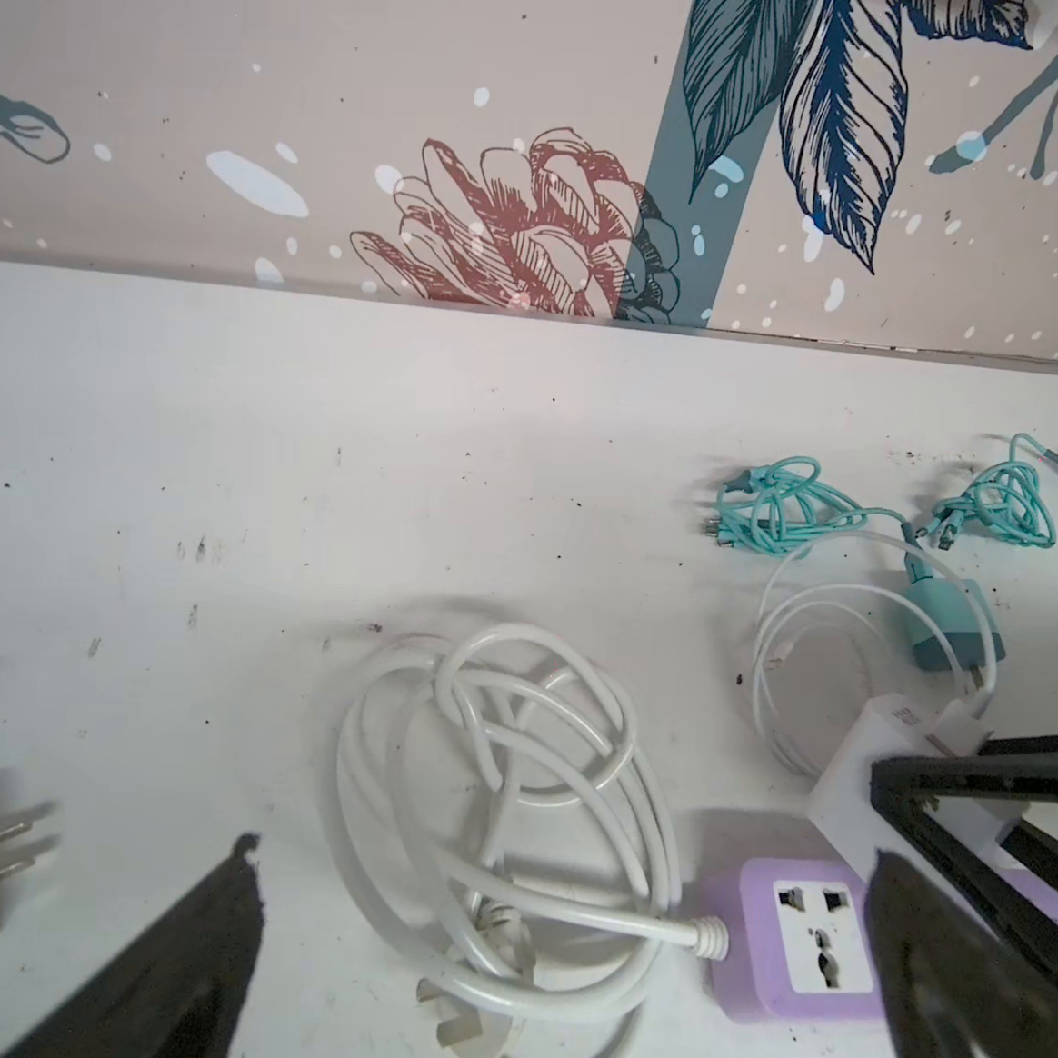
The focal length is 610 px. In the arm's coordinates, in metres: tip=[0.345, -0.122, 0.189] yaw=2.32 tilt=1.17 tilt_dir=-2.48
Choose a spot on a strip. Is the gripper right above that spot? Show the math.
Strip: at (795, 945)
Spot straight below the gripper: (470, 985)
Gap right in the image ≈ 0.118 m
Gap up in the image ≈ 0.013 m
Image right, in the arm's axes = (cos(yaw), sin(yaw)) = (cos(2.32), sin(2.32)) = (-0.681, 0.732)
Image up, in the arm's axes = (-sin(yaw), cos(yaw)) = (-0.732, -0.681)
Move = gap right × image right + gap up × image up = 0.118 × (-0.681, 0.732) + 0.013 × (-0.732, -0.681) = (-0.090, 0.078) m
Target = tip + move = (0.345, -0.122) + (-0.090, 0.078) = (0.255, -0.044) m
Length of the move = √((-0.090)² + 0.078²) = 0.119 m
Lined up (within 0.02 m)? 0.119 ≥ 0.02, so no
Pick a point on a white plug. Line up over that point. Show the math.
White plug: at (864, 763)
Spot straight below the gripper: (470, 985)
Gap right in the image ≈ 0.129 m
Gap up in the image ≈ 0.058 m
Image right, in the arm's axes = (cos(yaw), sin(yaw)) = (cos(2.32), sin(2.32)) = (-0.681, 0.732)
Image up, in the arm's axes = (-sin(yaw), cos(yaw)) = (-0.732, -0.681)
Move = gap right × image right + gap up × image up = 0.129 × (-0.681, 0.732) + 0.058 × (-0.732, -0.681) = (-0.130, 0.055) m
Target = tip + move = (0.345, -0.122) + (-0.130, 0.055) = (0.215, -0.067) m
Length of the move = √((-0.130)² + 0.055²) = 0.141 m
Lined up before moving (within 0.02 m)? 0.141 ≥ 0.02, so no
